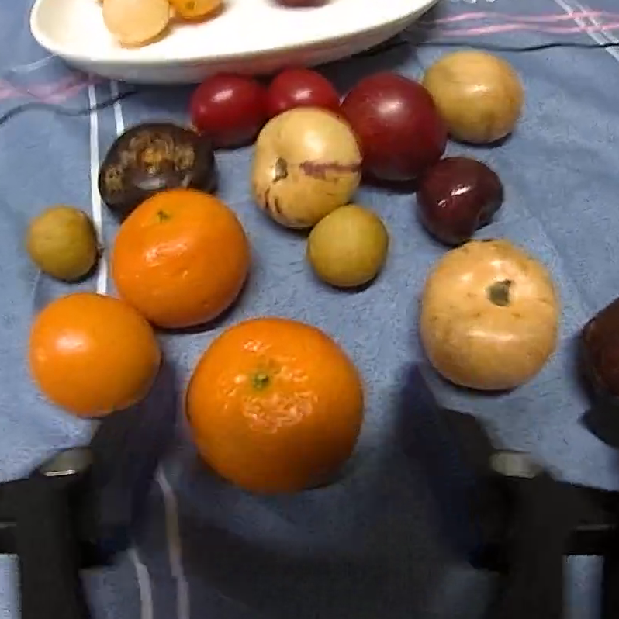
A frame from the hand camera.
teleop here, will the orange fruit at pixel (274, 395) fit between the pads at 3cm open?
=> no
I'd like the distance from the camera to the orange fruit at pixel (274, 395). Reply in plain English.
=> Close to 10.3cm.
